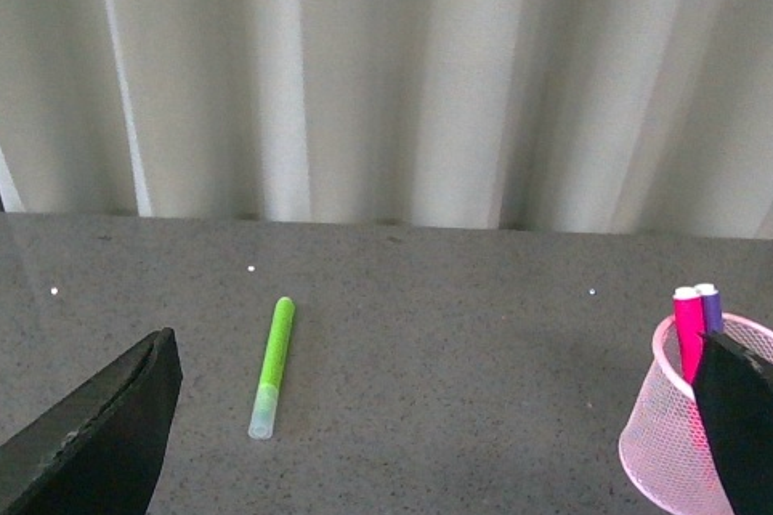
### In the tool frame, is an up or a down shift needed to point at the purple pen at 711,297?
down

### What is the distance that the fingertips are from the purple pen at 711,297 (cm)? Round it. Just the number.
35

